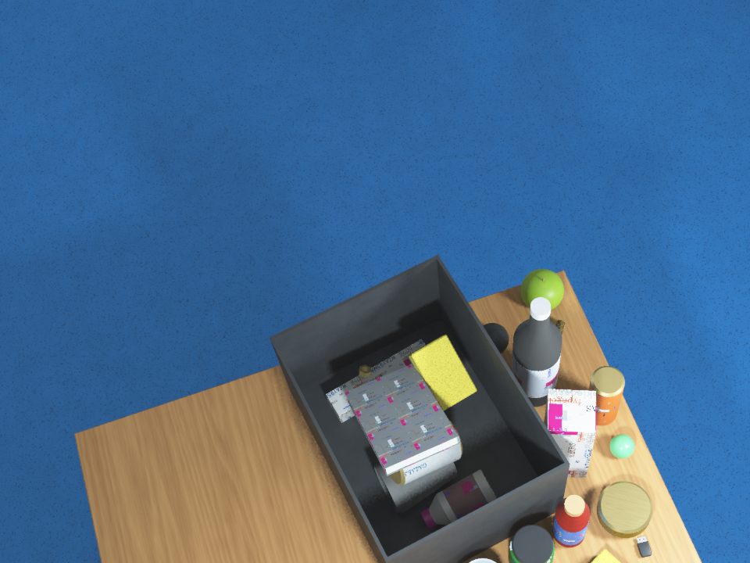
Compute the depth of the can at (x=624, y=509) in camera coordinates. around 6.0 feet
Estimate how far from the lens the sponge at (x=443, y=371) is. around 6.0 feet
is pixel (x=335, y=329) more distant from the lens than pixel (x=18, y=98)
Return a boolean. false
